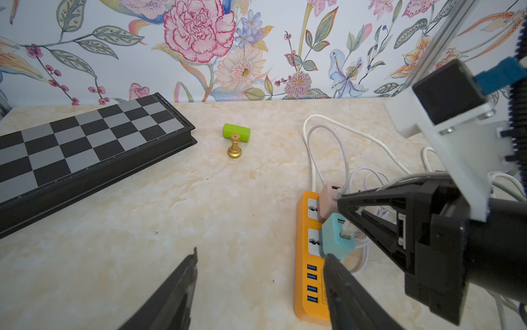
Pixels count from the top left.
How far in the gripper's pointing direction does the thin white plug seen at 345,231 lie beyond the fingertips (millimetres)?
89 mm.
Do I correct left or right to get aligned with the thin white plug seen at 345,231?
Right.
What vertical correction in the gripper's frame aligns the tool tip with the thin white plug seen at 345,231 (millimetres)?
Down: 72 mm.
